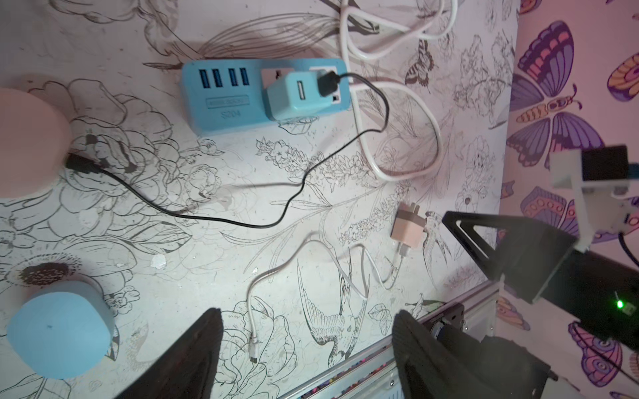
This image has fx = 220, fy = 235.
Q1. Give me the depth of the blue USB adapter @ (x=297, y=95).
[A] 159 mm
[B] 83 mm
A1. [A] 159 mm

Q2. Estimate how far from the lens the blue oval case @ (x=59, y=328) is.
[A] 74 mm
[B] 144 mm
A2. [B] 144 mm

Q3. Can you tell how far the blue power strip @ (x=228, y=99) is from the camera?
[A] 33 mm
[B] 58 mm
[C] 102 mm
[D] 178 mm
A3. [D] 178 mm

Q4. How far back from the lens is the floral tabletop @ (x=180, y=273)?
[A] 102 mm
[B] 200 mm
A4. [B] 200 mm

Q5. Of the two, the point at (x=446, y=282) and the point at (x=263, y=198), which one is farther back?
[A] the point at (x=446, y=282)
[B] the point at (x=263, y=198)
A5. [A] the point at (x=446, y=282)

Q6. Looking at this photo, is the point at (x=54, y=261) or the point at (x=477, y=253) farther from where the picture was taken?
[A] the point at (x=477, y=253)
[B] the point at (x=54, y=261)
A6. [A] the point at (x=477, y=253)

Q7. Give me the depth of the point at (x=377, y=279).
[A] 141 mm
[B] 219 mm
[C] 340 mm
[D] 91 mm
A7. [C] 340 mm

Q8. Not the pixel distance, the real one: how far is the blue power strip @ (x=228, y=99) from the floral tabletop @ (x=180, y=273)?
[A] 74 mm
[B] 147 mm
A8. [B] 147 mm

